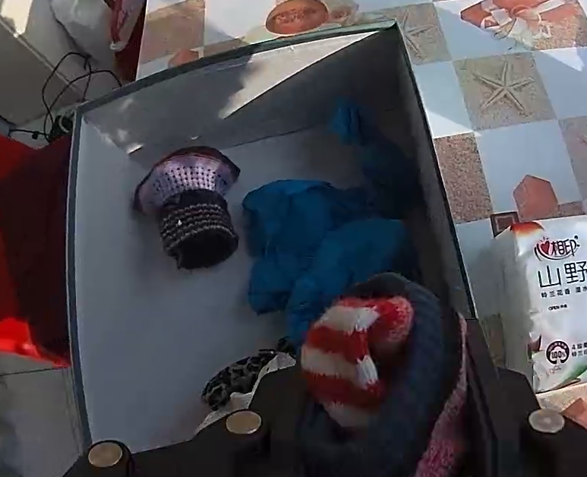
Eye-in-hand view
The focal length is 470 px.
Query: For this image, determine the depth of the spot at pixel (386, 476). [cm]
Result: I'd estimate 7.0 centimetres.
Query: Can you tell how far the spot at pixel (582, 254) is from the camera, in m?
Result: The camera is 0.210 metres from the spot at pixel (582, 254).
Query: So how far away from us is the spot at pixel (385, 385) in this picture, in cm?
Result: 8.0 centimetres from the camera.
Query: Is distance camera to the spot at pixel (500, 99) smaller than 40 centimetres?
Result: Yep
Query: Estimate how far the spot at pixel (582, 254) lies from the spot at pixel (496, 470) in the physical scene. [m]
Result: I get 0.187 metres.
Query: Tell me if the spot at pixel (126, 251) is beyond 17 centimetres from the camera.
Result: Yep
